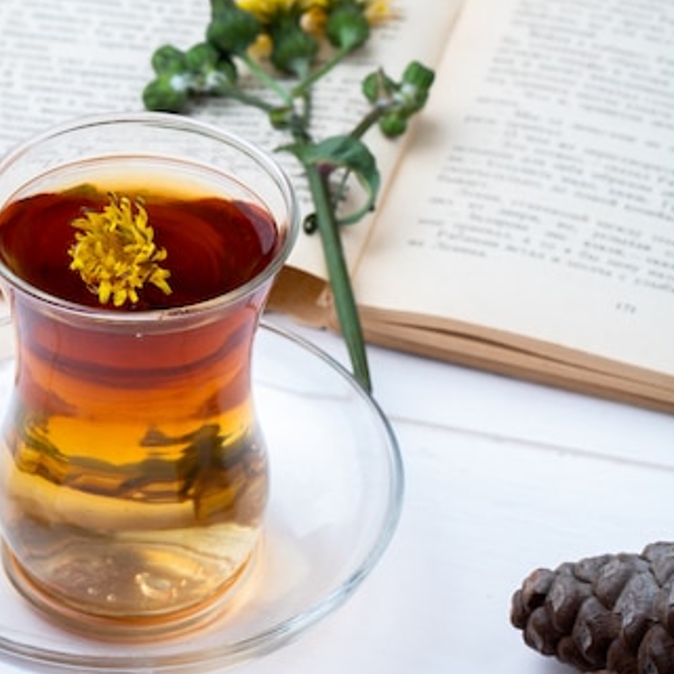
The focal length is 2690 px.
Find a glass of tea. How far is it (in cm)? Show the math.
Pixel: (131, 367)
Endpoints: (127, 632), (140, 114)
Size in the image = sqrt((140 - 127)^2 + (632 - 114)^2) = 518 px
Real size: about 9.9 cm
Depth = focal length * real size / size in the image = 2690 * 9.9 / 518 = 51.4 cm
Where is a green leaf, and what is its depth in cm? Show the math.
Pixel: (344, 163)
Endpoints: (319, 142), (375, 196)
Size in the image = sqrt((375 - 319)^2 + (196 - 142)^2) = 78 px
Real size: about 1.8 cm
Depth = focal length * real size / size in the image = 2690 * 1.8 / 78 = 62.1 cm
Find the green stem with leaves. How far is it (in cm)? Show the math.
Pixel: (338, 274)
Endpoints: (312, 163), (367, 390)
Size in the image = sqrt((367 - 312)^2 + (390 - 163)^2) = 234 px
Real size: about 5.2 cm
Depth = focal length * real size / size in the image = 2690 * 5.2 / 234 = 59.8 cm
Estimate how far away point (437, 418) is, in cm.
59.1
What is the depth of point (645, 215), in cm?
62.9
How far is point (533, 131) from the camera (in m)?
0.652
